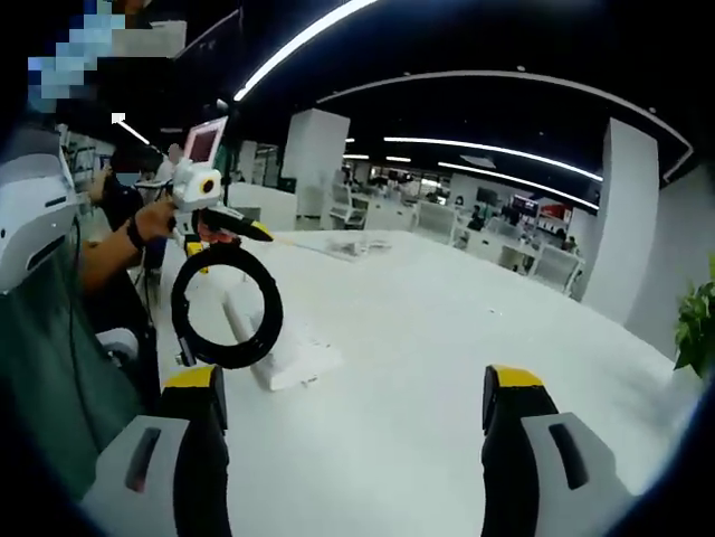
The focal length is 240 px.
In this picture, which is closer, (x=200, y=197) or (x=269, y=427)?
(x=269, y=427)

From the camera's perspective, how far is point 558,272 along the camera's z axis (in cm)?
145.9

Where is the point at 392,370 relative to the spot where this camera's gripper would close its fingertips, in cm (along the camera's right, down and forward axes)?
(3.5, 7.5, 15.1)

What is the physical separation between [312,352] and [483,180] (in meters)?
5.61

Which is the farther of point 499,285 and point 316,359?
point 499,285

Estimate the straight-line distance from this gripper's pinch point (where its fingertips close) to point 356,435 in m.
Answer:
0.12

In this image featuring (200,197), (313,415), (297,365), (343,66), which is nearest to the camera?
(313,415)

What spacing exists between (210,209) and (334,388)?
1.126 feet

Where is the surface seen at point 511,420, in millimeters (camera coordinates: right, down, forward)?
(55, 54, 58)

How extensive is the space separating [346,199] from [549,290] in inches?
119.28

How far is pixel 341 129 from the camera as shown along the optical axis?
15.071 feet

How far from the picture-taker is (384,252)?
82.3cm

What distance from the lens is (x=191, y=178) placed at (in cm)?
27.8

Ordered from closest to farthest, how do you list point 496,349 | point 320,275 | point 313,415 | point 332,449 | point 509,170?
1. point 332,449
2. point 313,415
3. point 496,349
4. point 320,275
5. point 509,170

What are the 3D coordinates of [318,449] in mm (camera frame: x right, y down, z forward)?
(-33, 158, 160)

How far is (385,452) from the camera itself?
166 millimetres

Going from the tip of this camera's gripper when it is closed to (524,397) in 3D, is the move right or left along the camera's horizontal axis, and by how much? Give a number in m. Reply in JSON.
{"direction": "right", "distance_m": 0.056}

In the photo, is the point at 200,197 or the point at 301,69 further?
the point at 301,69

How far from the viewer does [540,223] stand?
387.8cm

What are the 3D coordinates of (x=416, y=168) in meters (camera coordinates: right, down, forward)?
(1.396, -2.334, 5.059)

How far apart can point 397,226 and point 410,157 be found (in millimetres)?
3109

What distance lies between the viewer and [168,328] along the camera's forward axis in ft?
0.80

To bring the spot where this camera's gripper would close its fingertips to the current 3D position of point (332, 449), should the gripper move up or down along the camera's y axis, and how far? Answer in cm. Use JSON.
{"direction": "down", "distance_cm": 10.4}

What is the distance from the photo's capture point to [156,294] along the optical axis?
0.30 meters

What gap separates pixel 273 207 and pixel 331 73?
2543 mm

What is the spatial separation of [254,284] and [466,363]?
1.290 ft

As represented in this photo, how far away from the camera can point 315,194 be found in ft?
15.62
